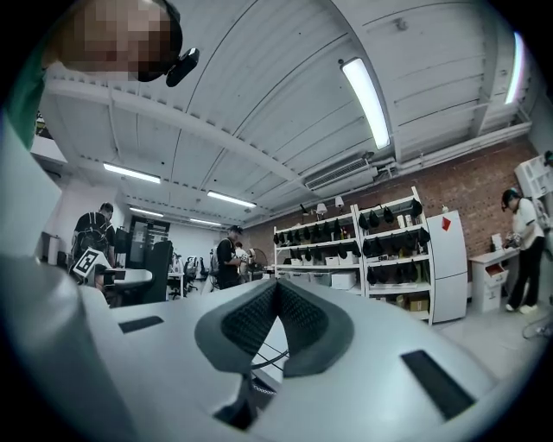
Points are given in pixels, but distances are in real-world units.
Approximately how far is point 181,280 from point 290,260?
3.092 metres

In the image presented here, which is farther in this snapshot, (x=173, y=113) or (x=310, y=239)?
(x=310, y=239)

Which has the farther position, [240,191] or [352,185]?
[240,191]

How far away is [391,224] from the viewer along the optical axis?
84.15 inches

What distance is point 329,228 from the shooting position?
2547 mm

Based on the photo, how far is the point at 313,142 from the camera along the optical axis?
6.661 ft

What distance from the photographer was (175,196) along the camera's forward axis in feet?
12.171

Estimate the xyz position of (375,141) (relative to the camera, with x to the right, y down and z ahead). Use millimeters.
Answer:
(1323, -1029, 1364)

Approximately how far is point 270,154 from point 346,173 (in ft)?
5.011

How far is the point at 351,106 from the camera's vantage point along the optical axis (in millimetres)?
1305

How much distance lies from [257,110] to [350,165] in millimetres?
1862

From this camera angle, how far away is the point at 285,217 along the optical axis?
4600mm

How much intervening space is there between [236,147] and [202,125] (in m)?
0.607

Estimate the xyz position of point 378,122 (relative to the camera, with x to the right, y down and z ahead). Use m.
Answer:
(1.193, -1.120, 1.092)

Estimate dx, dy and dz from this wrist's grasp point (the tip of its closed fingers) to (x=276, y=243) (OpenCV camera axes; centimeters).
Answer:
(-3.0, 69.0, 346.7)

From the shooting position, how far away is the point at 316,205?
3.704 meters

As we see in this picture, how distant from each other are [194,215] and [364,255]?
604.2 centimetres

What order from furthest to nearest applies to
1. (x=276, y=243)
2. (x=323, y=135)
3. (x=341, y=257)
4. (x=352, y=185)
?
(x=276, y=243)
(x=352, y=185)
(x=341, y=257)
(x=323, y=135)

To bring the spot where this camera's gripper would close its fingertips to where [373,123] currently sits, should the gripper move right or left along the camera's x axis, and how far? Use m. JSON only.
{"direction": "right", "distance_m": 1.145}

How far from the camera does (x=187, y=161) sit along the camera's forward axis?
229.7 cm

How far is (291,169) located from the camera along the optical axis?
9.105 ft

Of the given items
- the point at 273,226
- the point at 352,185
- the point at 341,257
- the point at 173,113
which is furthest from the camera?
the point at 273,226

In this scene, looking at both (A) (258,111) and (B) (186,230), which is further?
(B) (186,230)

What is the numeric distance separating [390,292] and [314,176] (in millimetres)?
2738

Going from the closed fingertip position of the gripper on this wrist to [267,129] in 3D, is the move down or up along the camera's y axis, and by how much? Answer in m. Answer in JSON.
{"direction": "up", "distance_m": 1.401}

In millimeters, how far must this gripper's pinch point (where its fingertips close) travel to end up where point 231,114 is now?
2126

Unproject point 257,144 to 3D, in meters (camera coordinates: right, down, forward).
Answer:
(-0.338, -1.262, 2.079)
